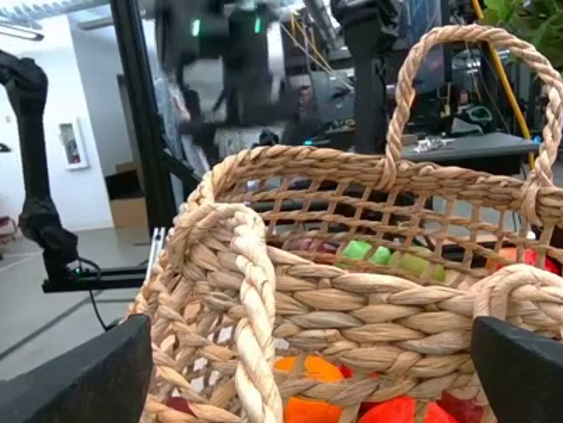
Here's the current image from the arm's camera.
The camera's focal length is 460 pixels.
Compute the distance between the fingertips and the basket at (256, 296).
2.7 centimeters

